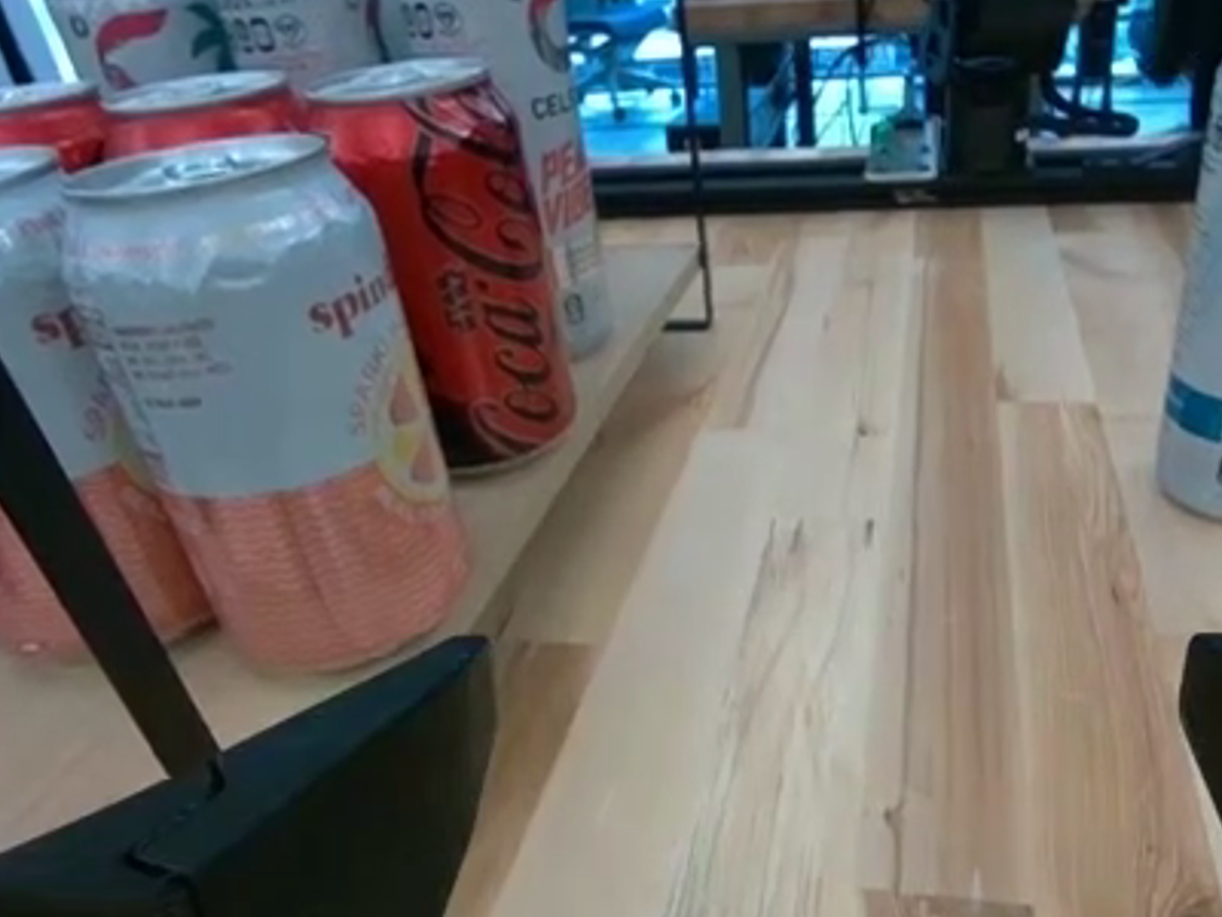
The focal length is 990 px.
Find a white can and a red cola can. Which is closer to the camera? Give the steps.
White can: at (139, 19), depth ≈ 34.7 cm
Red cola can: at (206, 105), depth ≈ 28.1 cm
Depths: 28.1 < 34.7
Answer: red cola can
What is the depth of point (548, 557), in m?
0.390
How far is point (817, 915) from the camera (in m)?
0.250
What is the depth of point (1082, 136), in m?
0.723
